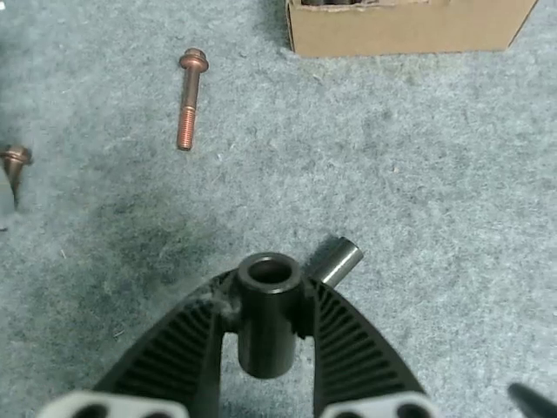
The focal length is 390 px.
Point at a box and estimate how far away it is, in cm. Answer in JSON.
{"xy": [409, 30], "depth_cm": 26.8}
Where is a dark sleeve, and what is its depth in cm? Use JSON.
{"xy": [267, 318], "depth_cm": 11.3}
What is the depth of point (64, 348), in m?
0.230
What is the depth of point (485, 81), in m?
0.274
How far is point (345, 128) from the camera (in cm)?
26.8
